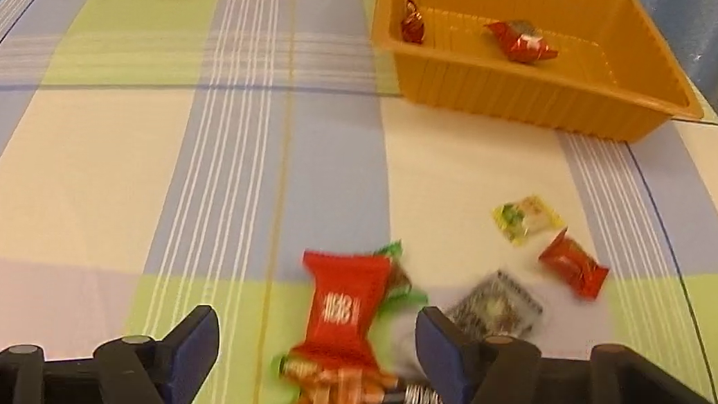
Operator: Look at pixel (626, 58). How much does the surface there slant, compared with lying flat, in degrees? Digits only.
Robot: 76
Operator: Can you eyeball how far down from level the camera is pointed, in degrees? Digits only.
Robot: 51
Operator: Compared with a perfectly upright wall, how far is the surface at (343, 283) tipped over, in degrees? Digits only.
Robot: 84
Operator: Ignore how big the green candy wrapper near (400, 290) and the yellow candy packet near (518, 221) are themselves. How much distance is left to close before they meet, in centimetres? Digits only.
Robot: 8
